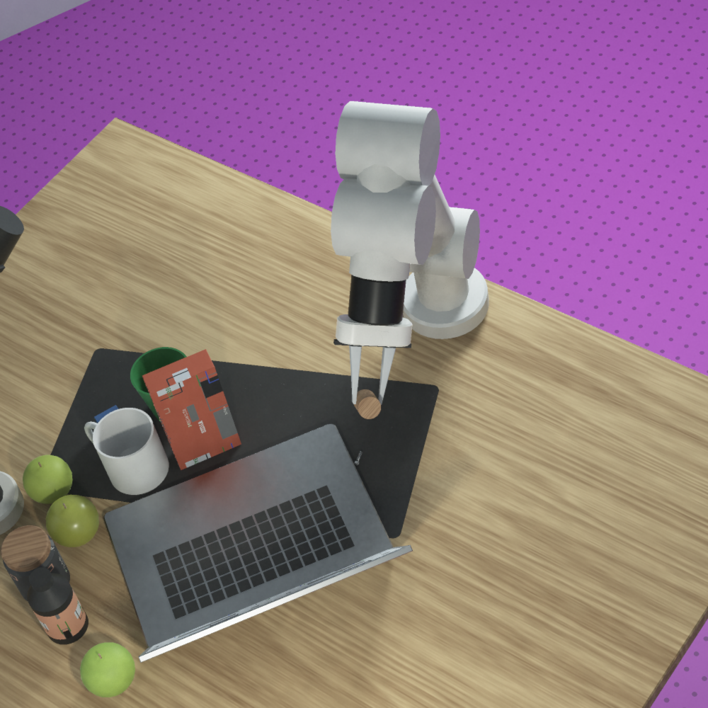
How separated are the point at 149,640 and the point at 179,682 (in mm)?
74

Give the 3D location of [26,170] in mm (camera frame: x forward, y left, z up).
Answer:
(4225, 826, 461)

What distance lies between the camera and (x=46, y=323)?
8.723 feet

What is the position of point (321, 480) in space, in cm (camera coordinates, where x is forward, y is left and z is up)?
(237.8, 4.6, -17.9)

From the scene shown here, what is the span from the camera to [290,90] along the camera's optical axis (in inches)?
167.84

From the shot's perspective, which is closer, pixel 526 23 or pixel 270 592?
pixel 270 592

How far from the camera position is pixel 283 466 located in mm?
2404

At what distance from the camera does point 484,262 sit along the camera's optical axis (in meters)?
3.811

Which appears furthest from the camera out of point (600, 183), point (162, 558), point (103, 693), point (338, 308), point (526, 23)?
point (526, 23)

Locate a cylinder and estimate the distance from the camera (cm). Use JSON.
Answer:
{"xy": [367, 404], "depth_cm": 218.6}

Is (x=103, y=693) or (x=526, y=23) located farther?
(x=526, y=23)

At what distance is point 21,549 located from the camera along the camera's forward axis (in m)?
2.271

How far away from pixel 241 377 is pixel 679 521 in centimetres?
69.3

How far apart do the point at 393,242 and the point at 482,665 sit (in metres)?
0.562

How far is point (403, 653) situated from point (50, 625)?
475mm

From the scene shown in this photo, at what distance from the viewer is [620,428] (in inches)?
93.40

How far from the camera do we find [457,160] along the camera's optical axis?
4023 millimetres

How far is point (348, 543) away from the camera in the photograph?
7.564 ft

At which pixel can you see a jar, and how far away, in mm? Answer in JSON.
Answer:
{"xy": [30, 556], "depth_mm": 2262}
